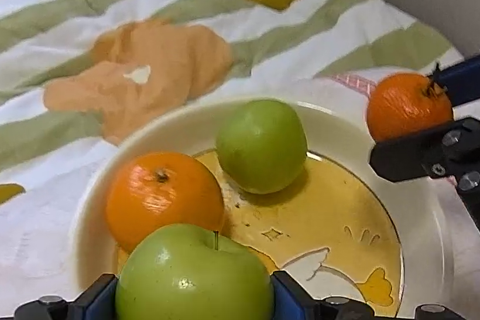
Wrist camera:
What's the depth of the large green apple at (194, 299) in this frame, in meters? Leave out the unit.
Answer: 0.119
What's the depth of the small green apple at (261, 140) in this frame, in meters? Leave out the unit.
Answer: 0.229
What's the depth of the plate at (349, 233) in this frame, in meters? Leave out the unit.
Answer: 0.237
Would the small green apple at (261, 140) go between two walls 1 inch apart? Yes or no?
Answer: No
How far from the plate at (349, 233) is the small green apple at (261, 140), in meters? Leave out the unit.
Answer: 0.074
